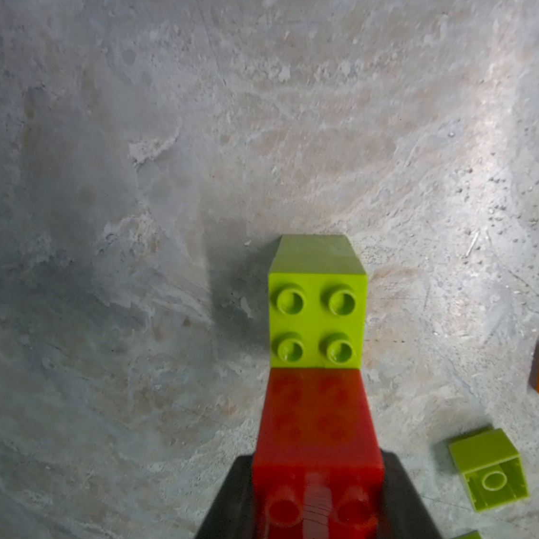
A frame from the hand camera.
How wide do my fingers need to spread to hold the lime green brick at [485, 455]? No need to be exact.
It's about 32 mm across.

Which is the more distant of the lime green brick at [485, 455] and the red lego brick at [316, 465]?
It would be the lime green brick.

